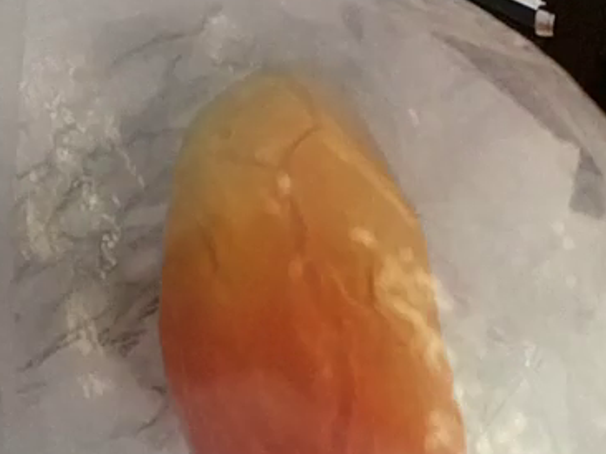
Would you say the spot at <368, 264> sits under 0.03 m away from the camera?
no
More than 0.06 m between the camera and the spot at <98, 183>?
yes
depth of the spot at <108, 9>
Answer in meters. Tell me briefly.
Around 0.148 m.
